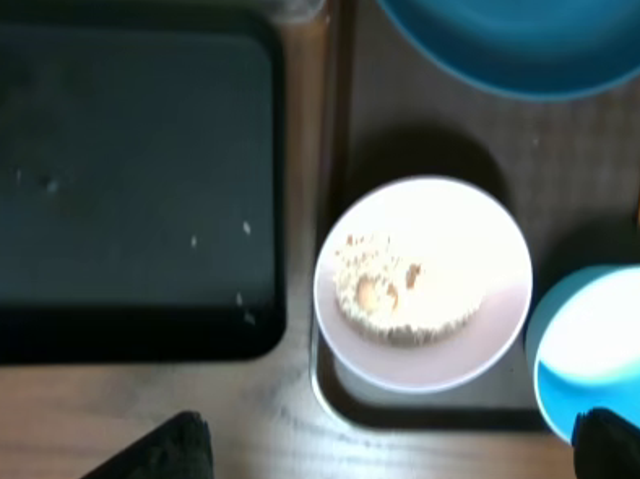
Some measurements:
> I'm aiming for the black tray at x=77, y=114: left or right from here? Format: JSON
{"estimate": "left"}
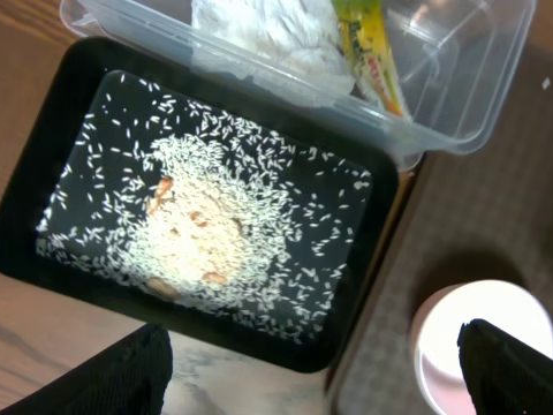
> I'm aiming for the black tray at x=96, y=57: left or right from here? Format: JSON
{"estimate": "left"}
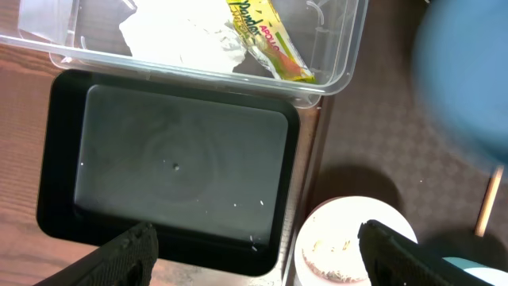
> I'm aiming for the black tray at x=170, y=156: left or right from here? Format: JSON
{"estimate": "left"}
